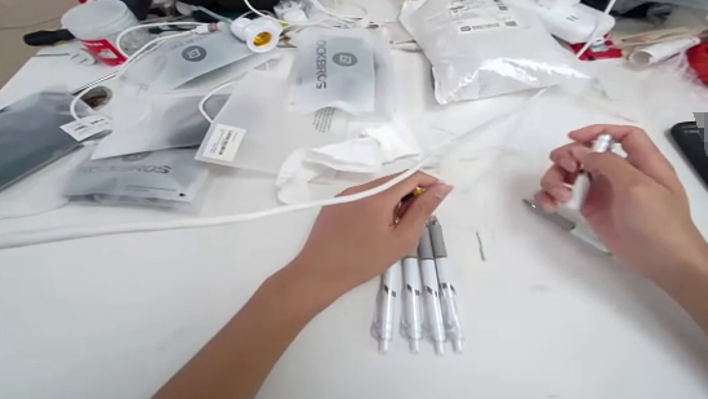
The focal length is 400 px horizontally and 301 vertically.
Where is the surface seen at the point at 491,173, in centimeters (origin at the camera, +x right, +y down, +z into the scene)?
(14.2, -3.7, 40.6)

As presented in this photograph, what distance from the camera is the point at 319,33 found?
1.623 feet

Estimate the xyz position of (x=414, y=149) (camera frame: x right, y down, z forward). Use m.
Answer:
(0.065, -0.072, 0.418)

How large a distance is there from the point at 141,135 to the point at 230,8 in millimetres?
301

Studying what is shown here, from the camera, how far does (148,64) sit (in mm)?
538

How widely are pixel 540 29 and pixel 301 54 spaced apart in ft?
0.949

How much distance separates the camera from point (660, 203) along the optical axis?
0.839 ft

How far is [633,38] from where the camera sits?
48.4 cm

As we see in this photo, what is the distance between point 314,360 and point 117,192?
28.7cm

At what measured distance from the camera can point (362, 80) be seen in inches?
18.22

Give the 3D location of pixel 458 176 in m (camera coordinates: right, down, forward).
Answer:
(0.108, -0.033, 0.408)

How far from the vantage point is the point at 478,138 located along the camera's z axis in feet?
1.421

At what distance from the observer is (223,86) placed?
1.562ft

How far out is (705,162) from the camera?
398mm

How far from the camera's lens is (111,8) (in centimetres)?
53.2
